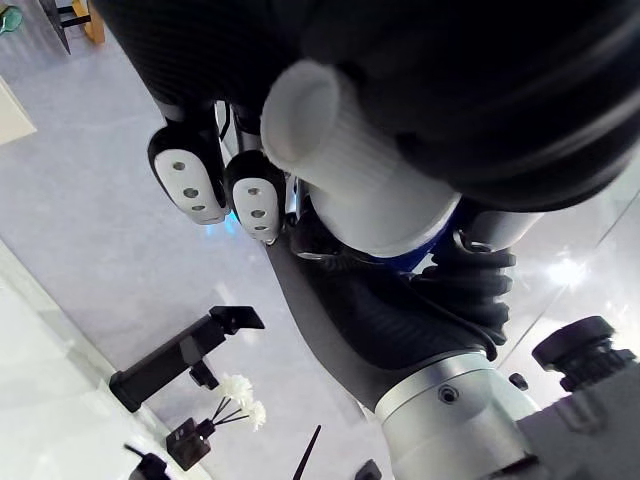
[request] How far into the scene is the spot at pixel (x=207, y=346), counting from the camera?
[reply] 429 millimeters.
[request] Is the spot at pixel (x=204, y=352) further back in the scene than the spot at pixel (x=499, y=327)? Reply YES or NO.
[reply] YES.
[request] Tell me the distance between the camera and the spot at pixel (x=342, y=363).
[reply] 113 millimeters.
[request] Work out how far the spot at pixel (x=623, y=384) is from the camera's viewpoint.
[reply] 86 millimeters.
